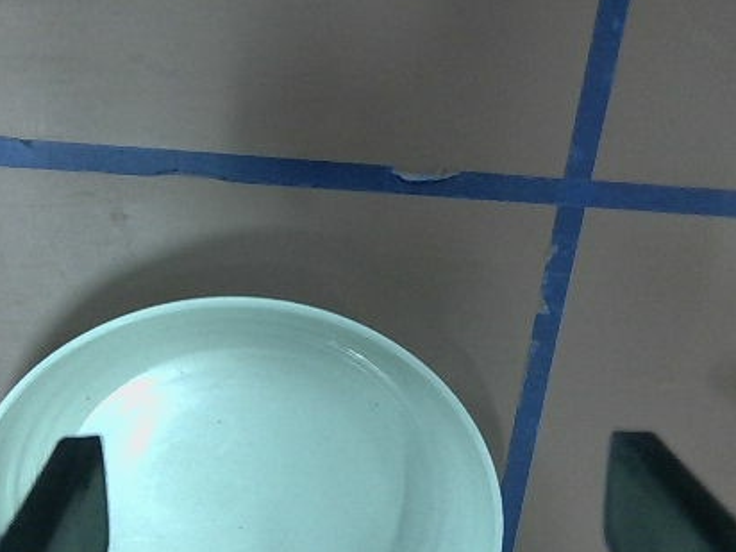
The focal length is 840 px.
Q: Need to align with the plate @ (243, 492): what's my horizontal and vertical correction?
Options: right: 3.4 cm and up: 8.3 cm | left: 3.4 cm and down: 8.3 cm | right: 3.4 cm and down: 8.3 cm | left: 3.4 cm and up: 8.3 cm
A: left: 3.4 cm and down: 8.3 cm
